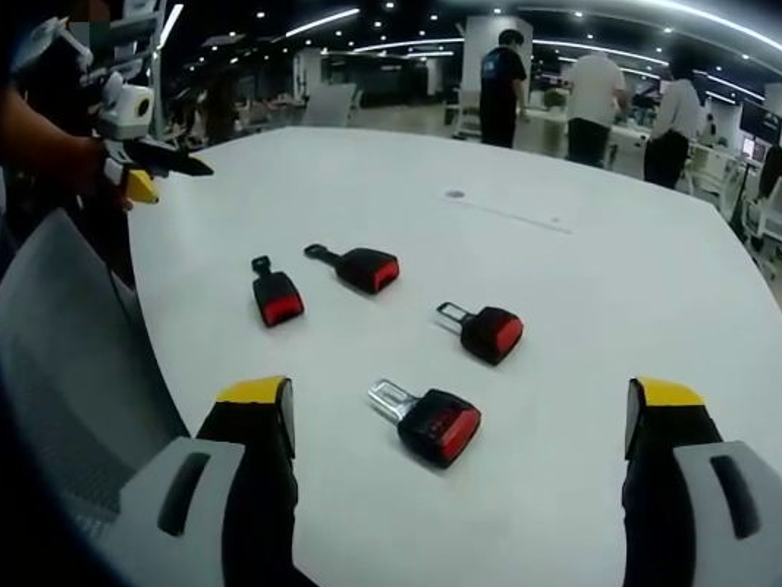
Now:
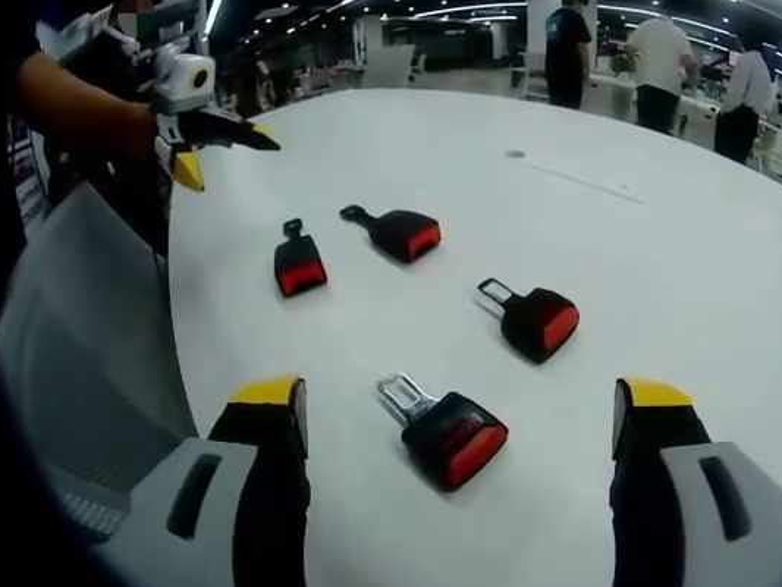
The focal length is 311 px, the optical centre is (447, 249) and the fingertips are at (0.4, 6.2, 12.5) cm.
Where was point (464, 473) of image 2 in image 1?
[453, 451]
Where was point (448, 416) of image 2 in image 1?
[432, 407]
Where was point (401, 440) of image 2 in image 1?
[395, 431]
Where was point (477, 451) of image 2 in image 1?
[461, 431]
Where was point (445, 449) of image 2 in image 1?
[435, 431]
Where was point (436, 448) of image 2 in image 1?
[427, 431]
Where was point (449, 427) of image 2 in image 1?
[435, 415]
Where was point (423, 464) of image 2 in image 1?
[416, 448]
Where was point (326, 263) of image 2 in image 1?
[302, 296]
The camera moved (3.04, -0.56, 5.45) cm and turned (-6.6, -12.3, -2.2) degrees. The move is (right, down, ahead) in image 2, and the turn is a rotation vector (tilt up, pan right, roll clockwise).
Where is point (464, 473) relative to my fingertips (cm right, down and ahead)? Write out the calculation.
Match in image 1: (453, 451)
Lens distortion: too large to triangulate
Depth by eye ≈ 13.8 cm
Right of the camera ≈ 0.9 cm
Down from the camera ≈ 12.3 cm
Offset = (right, down, depth) − fingertips = (0.9, 12.3, 13.8) − (0.4, 6.2, 12.5) = (0.5, 6.1, 1.3) cm
Between the fingers? no
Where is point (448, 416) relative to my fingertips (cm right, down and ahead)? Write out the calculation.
Match in image 1: (432, 407)
Lens distortion: large, but it has little effect on this depth
With the camera's turn undone = (432, 407) rotated by (6.6, 12.3, 2.2) degrees = (493, 366)
Disparity in y = 366 − 416 = -50 px
Pixels from centre = 366 − 249 = 117 px
Depth = (focal length × move down − pixels from centre × move ahead) ÷ disparity = (311 × (-0.56) − 117 × 5.45) ÷ (-50) = (-174.16 − 637.65) ÷ (-50) = -811.81 ÷ (-50) = 16.2 cm
Right of the camera ≈ 0.0 cm
Down from the camera ≈ 9.7 cm
Offset = (right, down, depth) − fingertips = (0.0, 9.7, 16.2) − (0.4, 6.2, 12.5) = (-0.4, 3.5, 3.7) cm
Between the fingers? no
